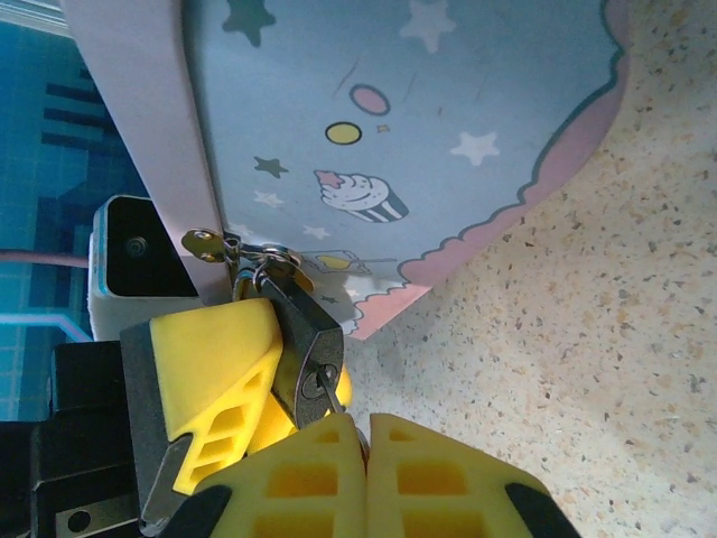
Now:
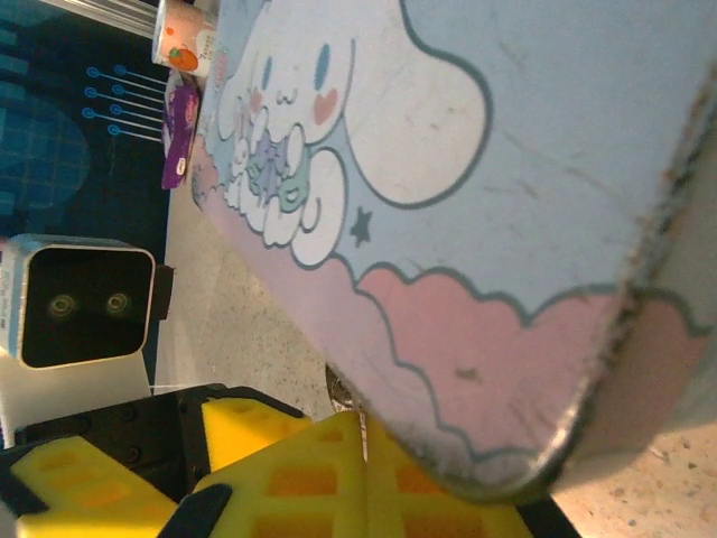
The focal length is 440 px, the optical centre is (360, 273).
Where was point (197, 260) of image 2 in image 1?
hidden
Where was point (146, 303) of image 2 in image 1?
moved
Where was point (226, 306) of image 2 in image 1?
hidden
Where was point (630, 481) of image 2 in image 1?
out of view
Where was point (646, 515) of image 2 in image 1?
out of view
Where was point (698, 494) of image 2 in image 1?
out of view
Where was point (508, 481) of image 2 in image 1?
on the gripper
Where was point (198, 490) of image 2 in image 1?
on the gripper
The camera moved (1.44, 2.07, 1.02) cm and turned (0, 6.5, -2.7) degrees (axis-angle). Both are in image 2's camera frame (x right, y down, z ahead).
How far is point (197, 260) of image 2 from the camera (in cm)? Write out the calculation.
Match in image 1: hidden, so can't triangulate
Depth ≈ 49.2 cm
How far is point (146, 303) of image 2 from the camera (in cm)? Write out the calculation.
Match in image 1: it moved, so can't triangulate
Depth ≈ 16.9 cm
